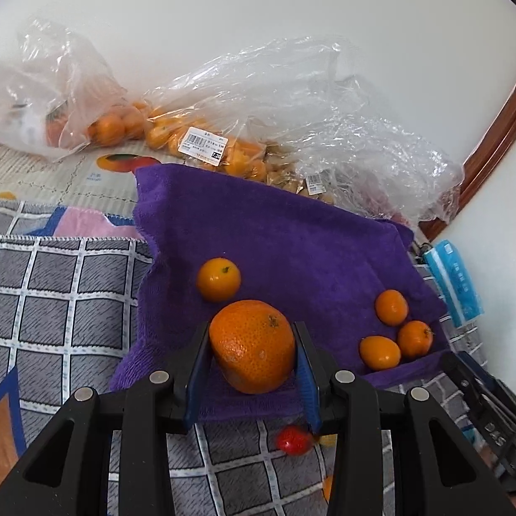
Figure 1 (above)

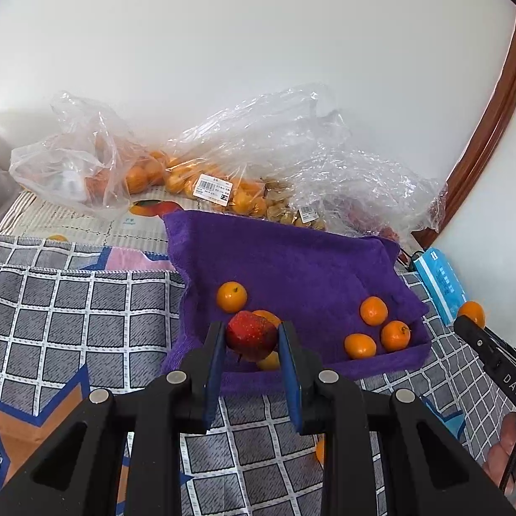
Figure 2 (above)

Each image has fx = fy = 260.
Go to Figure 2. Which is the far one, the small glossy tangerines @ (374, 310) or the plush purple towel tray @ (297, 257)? the plush purple towel tray
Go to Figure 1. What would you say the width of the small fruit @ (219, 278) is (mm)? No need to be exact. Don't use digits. thirty millimetres
